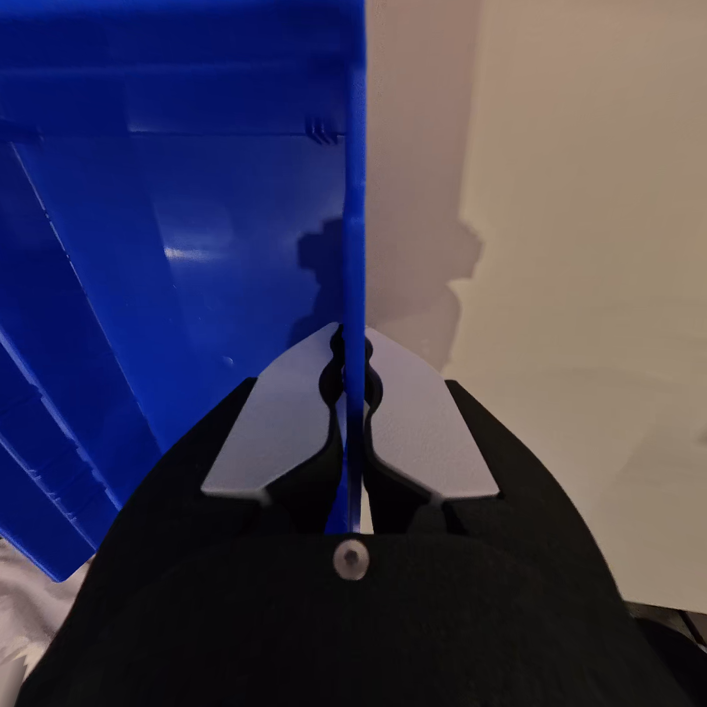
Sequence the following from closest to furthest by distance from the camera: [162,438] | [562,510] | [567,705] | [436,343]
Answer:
[567,705], [562,510], [436,343], [162,438]

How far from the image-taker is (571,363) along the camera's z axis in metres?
0.179

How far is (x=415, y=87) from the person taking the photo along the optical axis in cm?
12.5

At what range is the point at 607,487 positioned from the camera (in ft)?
0.759

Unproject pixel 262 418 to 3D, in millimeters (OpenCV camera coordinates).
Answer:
(-24, 17, 79)

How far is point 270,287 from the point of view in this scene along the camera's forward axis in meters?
0.178

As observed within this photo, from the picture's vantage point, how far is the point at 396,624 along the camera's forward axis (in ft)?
0.138

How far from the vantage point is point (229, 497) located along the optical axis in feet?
0.201

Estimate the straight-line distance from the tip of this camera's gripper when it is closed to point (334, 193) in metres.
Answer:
0.069

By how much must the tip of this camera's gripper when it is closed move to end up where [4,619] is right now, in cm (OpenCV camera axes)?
(-45.3, 35.5, 24.2)

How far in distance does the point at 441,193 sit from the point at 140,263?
0.584 ft

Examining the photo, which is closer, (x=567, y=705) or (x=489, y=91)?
(x=567, y=705)

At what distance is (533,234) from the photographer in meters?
0.147

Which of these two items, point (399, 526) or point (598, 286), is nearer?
point (399, 526)

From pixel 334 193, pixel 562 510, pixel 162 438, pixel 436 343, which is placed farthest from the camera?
pixel 162 438

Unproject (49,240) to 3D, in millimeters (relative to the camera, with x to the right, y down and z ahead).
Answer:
(-180, -67, 175)

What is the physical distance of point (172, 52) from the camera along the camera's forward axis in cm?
7.8

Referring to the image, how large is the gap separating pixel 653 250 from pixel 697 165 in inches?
1.38

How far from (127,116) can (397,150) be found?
118mm

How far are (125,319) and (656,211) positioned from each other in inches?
12.08

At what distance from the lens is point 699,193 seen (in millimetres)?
130

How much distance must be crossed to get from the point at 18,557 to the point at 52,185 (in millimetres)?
560

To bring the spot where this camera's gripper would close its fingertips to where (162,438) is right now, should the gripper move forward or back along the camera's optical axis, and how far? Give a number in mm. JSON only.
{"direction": "forward", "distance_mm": 124}

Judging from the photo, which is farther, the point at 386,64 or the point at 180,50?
the point at 386,64

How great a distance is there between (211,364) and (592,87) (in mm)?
247

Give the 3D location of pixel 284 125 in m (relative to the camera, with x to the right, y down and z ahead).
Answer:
(-0.030, -0.098, 0.127)

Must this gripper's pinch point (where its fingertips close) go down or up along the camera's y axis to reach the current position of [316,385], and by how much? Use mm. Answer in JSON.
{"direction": "down", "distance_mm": 20}
